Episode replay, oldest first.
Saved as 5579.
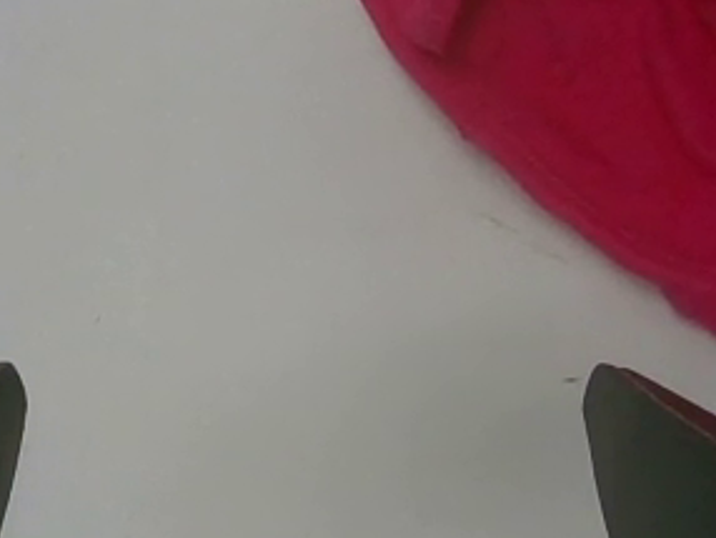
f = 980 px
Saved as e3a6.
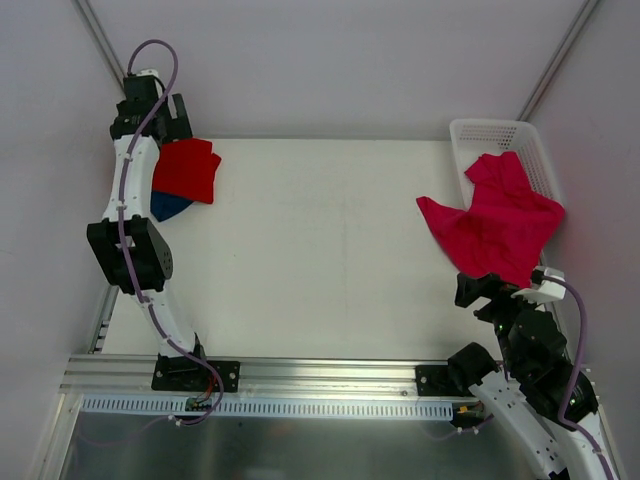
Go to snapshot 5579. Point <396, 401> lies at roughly 0.381 meters from the camera.
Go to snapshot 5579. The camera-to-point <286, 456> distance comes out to 0.385 meters.
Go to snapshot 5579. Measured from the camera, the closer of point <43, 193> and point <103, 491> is point <103, 491>.
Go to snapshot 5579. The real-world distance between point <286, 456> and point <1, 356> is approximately 0.159 meters.
